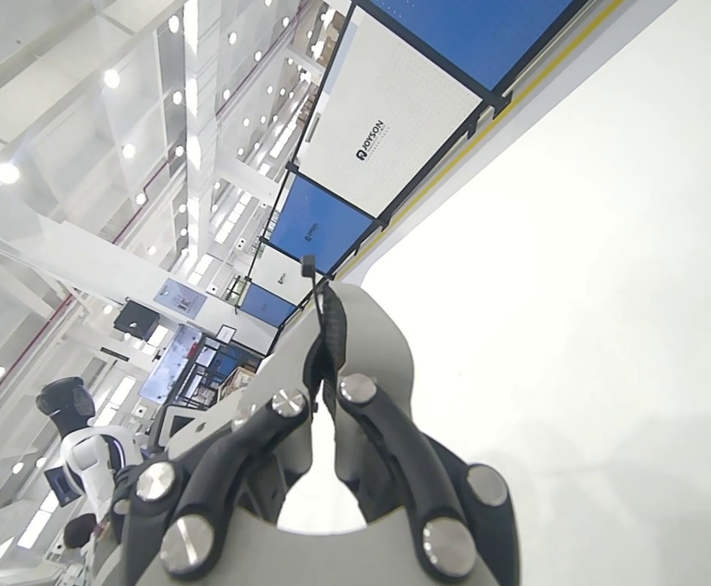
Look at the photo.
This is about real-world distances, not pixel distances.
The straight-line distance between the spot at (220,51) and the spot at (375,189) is 5.4 m.
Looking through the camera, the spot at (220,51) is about 6.3 m away.
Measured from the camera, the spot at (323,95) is 2.5 m away.
